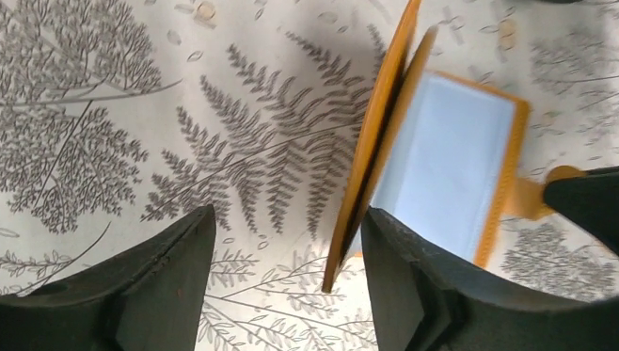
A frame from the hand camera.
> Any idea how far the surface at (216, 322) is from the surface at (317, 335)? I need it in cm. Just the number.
5.3
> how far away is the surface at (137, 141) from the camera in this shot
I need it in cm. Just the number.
17.9
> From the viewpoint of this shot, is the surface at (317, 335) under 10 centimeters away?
No.
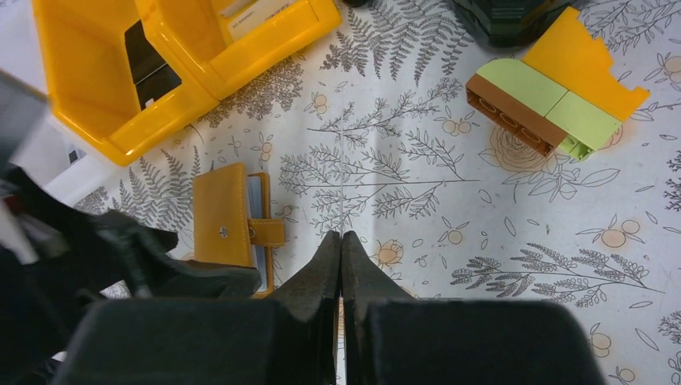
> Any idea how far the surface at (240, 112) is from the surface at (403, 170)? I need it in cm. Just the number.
16.0
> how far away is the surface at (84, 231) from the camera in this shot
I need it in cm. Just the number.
14.8
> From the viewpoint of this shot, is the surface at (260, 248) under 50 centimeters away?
Yes.
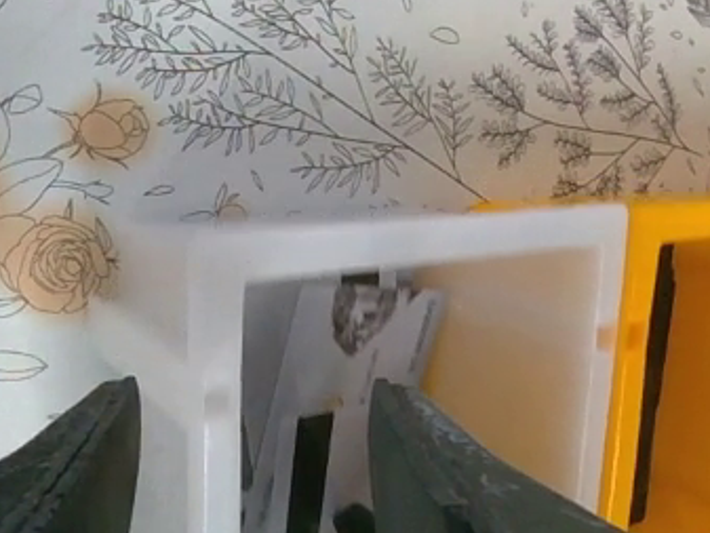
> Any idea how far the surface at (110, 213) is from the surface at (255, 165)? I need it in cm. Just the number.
4.6
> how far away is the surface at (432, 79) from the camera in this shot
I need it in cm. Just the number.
29.4
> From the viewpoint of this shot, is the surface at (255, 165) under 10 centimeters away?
No.
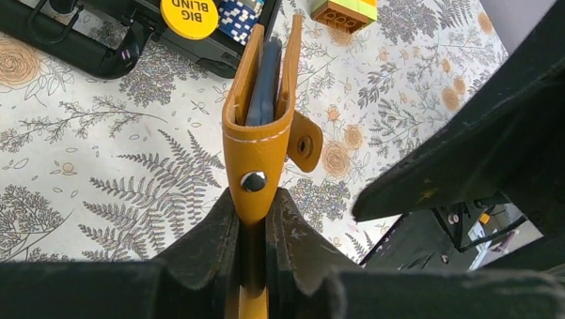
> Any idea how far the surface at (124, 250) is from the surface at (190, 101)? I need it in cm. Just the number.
14.6
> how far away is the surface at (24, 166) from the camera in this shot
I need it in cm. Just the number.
29.2
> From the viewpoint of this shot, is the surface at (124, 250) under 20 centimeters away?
No.
